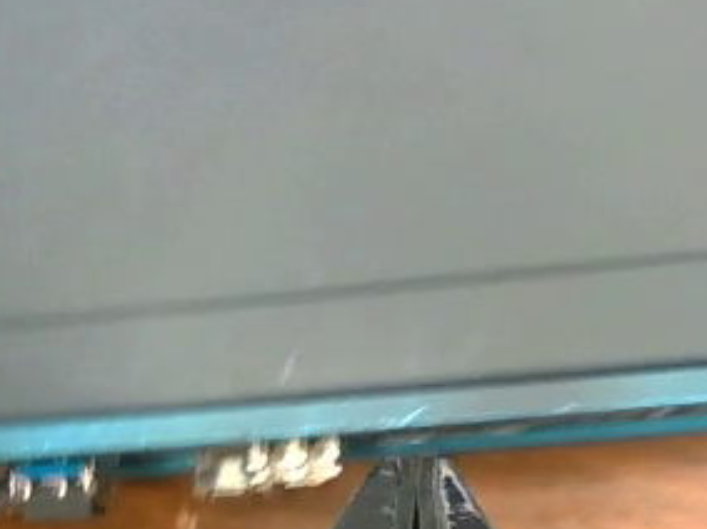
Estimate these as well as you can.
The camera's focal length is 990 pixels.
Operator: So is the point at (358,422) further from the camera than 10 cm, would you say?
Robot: Yes
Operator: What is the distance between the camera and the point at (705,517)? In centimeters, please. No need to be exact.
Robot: 16 cm
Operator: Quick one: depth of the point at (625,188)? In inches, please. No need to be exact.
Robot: 6 in
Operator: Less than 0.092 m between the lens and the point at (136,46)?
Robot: No
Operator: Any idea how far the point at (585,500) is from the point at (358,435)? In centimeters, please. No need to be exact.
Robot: 5 cm
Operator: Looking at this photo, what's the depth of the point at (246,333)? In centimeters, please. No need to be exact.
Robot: 15 cm
